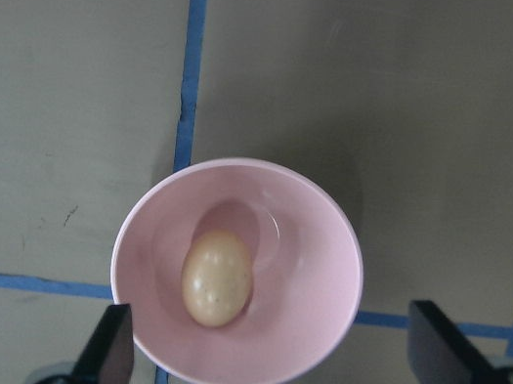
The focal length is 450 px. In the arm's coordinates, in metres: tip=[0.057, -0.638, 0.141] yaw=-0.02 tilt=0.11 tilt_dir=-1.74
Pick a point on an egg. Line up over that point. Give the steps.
Egg: pixel (216, 274)
Spot straight below the gripper: (254, 200)
Error right in the image: about -0.023 m
Error up in the image: about -0.039 m
Image right, in the arm's axes = (cos(yaw), sin(yaw)) = (cos(-0.02), sin(-0.02)) = (1.000, -0.020)
Image up, in the arm's axes = (-sin(yaw), cos(yaw)) = (0.020, 1.000)
Move = error right * image right + error up * image up = -0.023 * (1.000, -0.020) + (-0.039) * (0.020, 1.000) = (-0.024, -0.039) m
Goal = tip + move = (0.057, -0.638) + (-0.024, -0.039) = (0.033, -0.677) m
Distance to move = sqrt((-0.024)^2 + (-0.039)^2) = 0.046 m
Lined up already (within 0.02 m)? 0.046 >= 0.02, so no
